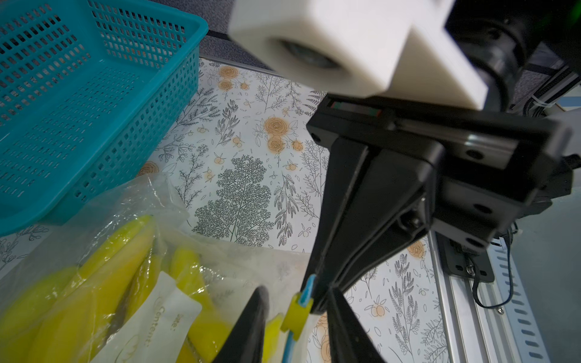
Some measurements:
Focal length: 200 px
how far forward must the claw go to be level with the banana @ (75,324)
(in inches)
1.3

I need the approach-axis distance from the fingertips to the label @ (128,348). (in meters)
0.022

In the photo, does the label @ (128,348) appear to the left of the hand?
yes

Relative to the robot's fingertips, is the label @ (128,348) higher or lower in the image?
lower

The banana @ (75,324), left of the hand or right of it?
left

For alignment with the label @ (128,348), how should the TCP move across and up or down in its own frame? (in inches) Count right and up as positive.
-5.0, -3.5

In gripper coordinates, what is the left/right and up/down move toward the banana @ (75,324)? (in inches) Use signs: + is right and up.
-6.8, -3.2

